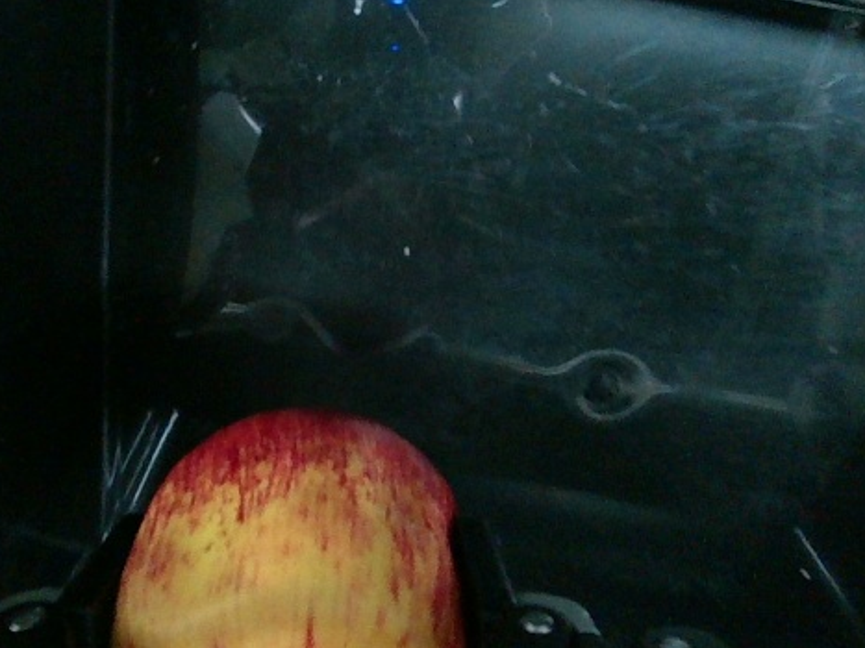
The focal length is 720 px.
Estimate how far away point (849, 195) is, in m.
0.176
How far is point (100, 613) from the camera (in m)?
0.124
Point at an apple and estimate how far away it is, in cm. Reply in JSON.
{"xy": [288, 602], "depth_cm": 11.7}
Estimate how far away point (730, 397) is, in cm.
20.3
